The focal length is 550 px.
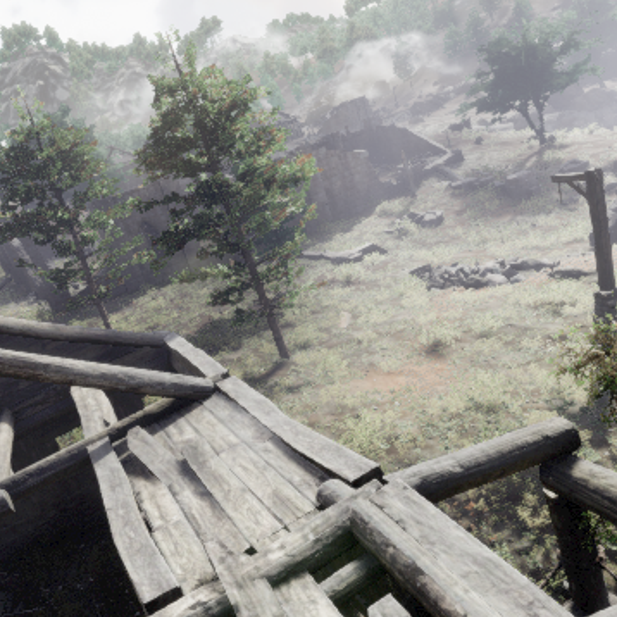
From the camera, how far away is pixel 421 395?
15.8 metres

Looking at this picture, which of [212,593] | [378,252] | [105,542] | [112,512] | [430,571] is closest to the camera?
[430,571]

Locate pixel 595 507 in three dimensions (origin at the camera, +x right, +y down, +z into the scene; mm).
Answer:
(3009, 2149, 6320)

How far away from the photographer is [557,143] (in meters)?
47.9

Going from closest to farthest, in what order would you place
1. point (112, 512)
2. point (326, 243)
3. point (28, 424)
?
1. point (112, 512)
2. point (28, 424)
3. point (326, 243)

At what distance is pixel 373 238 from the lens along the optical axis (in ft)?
125

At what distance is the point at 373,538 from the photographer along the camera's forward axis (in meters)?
5.17

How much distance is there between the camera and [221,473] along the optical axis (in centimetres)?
696

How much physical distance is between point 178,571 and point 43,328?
28.6 ft

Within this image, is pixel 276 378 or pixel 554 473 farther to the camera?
pixel 276 378

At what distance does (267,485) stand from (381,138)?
53.1 meters

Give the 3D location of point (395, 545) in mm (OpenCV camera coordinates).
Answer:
(753, 2120, 4967)

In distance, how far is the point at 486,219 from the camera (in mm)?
37436

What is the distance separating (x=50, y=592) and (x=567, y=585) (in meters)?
10.6

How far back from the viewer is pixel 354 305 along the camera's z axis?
24617 millimetres

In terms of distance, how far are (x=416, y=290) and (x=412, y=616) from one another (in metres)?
21.3

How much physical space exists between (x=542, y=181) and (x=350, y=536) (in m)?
40.8

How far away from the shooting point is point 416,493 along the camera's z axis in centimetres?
555

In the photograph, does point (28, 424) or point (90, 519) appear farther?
point (90, 519)

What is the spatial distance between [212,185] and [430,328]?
9469mm

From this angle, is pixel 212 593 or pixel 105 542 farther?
pixel 105 542

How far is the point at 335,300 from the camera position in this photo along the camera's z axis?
25.5 metres

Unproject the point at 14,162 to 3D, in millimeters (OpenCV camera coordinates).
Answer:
(-12876, -6395, 22911)
